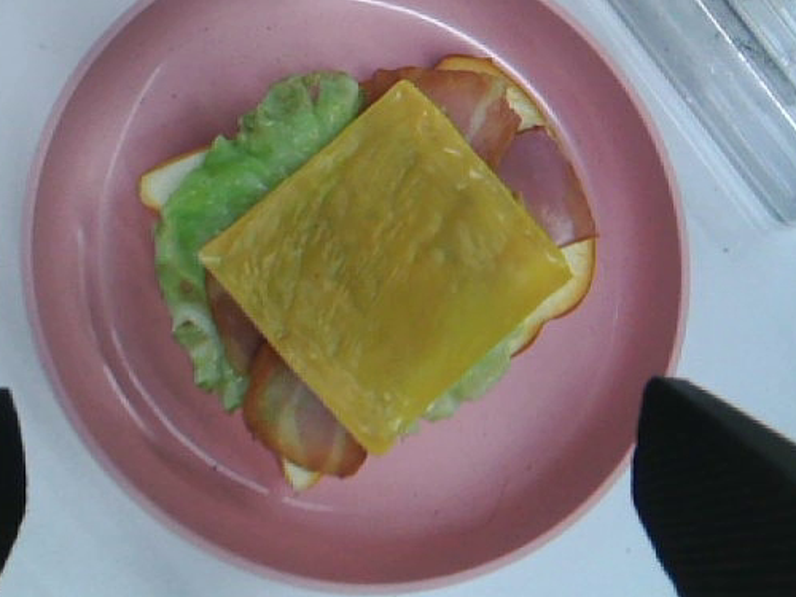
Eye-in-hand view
**Question:** What's the lateral misalignment of the pink round plate near <472, 491> relative to the jaws?
**Answer:** Right 4.9 centimetres

**Question:** By how much, and which way, is the yellow cheese square near <390, 260> off to the side of the gripper?
**Answer:** Right 1.9 centimetres

**Question:** how far up or down should you move the gripper, in its own frame, to line up on the pink round plate near <472, 491>?
**Answer:** Down 10.0 centimetres

